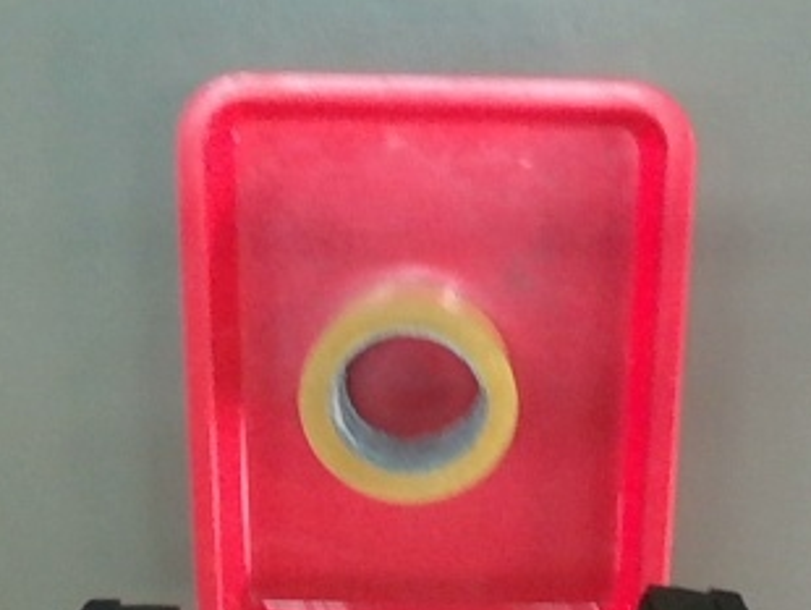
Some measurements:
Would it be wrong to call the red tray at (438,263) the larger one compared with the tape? no
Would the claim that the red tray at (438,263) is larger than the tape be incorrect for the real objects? no
